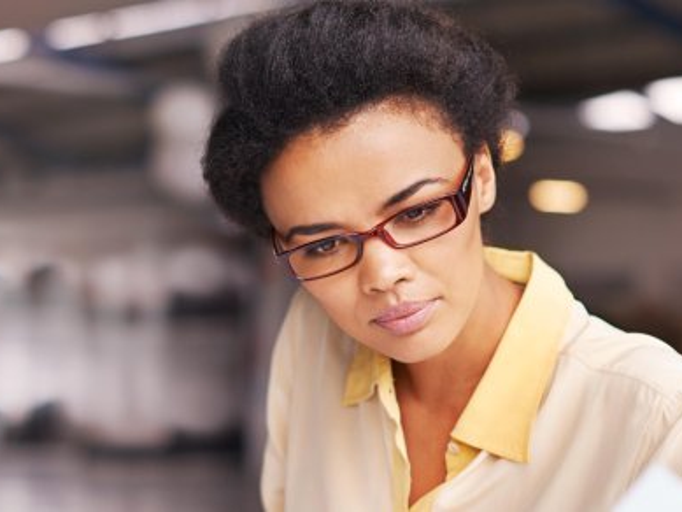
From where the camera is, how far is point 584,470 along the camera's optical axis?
139 centimetres

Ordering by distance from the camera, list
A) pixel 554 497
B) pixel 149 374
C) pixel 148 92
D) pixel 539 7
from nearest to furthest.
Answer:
pixel 554 497
pixel 539 7
pixel 148 92
pixel 149 374

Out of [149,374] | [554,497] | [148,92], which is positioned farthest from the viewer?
[149,374]

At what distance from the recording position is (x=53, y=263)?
17154 mm

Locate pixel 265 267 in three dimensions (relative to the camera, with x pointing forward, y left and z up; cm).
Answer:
(1374, 65, -10)

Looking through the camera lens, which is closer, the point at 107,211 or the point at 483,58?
the point at 483,58

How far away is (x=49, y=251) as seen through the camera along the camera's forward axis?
1733 cm

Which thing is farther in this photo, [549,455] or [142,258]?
[142,258]

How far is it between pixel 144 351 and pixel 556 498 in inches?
582

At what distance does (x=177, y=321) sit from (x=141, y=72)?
339 cm

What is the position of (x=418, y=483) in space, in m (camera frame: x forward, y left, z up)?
(1.58, -0.08, -0.22)

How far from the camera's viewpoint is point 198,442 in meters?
15.3

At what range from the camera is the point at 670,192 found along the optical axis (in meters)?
15.8

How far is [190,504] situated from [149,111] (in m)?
3.78

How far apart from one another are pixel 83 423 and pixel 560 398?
1555cm

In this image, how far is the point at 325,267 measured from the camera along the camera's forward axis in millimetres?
1456

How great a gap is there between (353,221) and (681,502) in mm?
379

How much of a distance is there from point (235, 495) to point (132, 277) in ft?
13.4

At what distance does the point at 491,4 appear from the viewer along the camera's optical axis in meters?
10.8

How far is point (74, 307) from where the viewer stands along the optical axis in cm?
1673

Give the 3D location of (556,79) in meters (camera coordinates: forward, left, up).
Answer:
(13.05, -1.73, 1.43)

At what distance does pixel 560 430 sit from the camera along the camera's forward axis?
1.44 m
